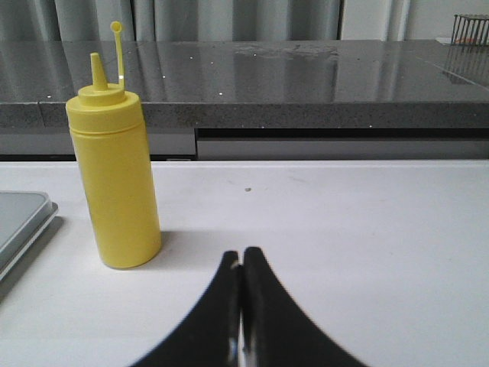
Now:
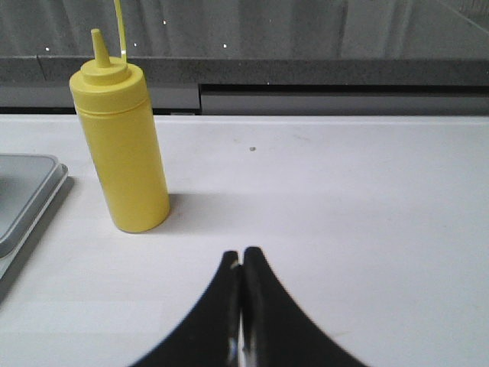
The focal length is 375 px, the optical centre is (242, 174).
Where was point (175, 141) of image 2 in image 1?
[170, 183]
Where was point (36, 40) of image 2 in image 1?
[39, 89]
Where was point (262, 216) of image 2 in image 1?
hidden
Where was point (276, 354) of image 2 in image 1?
on the gripper
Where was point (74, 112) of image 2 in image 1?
[71, 158]
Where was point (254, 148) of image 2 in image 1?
[249, 189]
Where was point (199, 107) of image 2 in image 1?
[195, 153]
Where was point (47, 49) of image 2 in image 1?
[49, 97]
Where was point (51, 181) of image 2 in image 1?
[39, 216]
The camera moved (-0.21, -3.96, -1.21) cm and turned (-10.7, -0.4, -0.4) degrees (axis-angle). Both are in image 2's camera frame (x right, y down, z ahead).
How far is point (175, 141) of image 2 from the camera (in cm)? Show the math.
Match in image 1: (170, 183)
Lens distortion: small
Without the rotation = (170, 183) rotated by (10.7, 0.4, 0.4) degrees = (172, 112)
Parallax in y = 112 - 141 = -29 px
Pixels from centre = 112 - 174 = -62 px
Depth = (focal length * move down - pixels from centre * move ahead) / parallax = (375 * (-3.96) - (-62) * (-1.21)) / (-29) = (-1485 - 75.02) / (-29) = -1560.02 / (-29) = 53.8 cm
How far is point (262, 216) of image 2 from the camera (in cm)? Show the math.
Match in image 1: hidden, so can't triangulate
Estimated depth ≈ 41.5 cm
